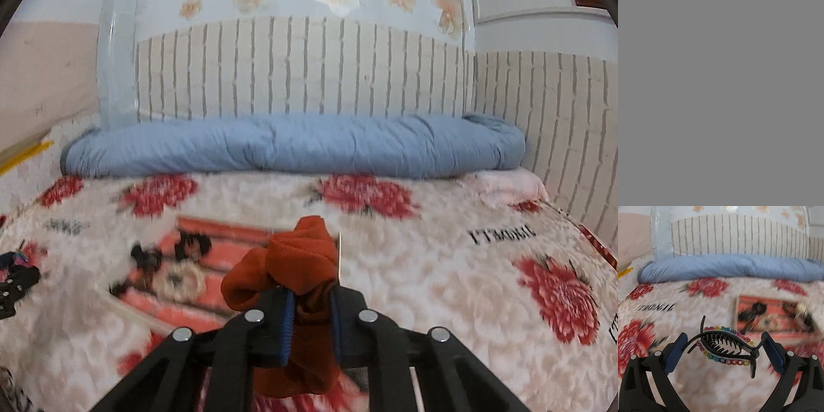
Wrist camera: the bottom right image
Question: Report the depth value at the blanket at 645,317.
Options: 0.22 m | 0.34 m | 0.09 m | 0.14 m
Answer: 0.34 m

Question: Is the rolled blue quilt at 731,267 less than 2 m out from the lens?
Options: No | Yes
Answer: Yes

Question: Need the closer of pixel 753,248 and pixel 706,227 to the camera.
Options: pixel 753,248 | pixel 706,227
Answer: pixel 706,227

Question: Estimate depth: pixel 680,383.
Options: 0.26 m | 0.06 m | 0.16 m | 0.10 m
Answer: 0.16 m

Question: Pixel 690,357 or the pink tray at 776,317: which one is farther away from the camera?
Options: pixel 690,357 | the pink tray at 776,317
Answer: the pink tray at 776,317

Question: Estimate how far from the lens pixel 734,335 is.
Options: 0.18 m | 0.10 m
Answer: 0.10 m

